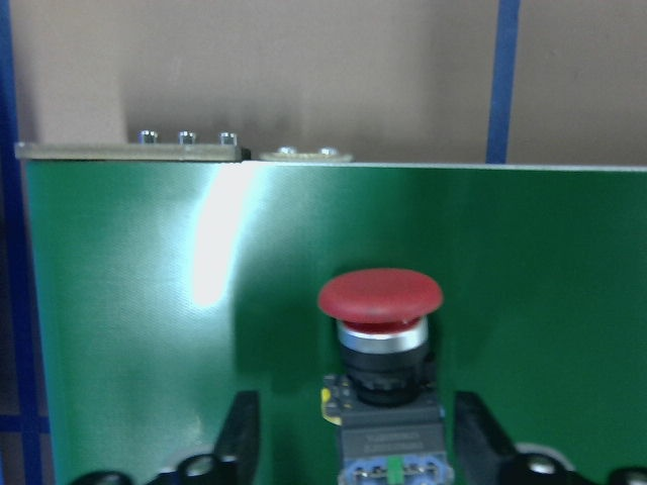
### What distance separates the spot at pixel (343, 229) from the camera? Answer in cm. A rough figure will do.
17cm

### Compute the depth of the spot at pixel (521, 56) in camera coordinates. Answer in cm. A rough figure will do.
22cm

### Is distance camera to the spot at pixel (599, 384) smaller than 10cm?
Nope

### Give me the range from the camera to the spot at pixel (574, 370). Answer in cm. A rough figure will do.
18cm

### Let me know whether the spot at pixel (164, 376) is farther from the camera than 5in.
Yep

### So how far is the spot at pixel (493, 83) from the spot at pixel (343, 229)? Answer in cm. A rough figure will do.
12cm

